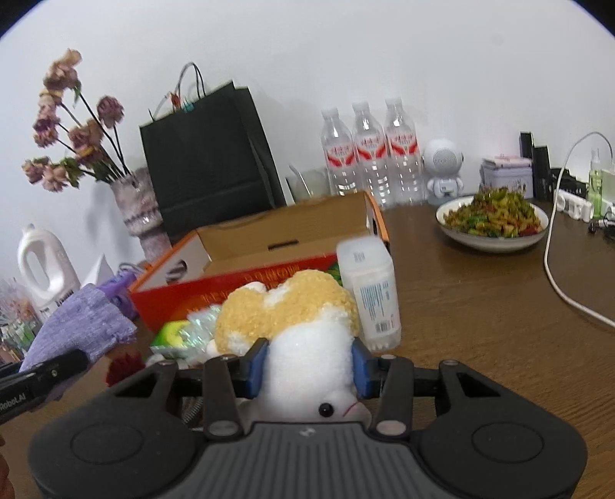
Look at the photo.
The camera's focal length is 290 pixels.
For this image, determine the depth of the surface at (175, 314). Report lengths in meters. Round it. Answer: About 0.33 m
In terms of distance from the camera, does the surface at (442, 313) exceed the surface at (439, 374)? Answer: Yes
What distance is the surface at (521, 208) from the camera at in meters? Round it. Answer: About 0.30 m
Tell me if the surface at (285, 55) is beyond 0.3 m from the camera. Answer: Yes
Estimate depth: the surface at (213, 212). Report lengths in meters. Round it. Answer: About 0.55 m
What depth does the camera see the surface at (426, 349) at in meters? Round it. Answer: About 0.23 m
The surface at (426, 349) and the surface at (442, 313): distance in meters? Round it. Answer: About 0.05 m
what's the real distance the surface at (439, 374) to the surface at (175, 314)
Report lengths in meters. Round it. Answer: About 0.33 m
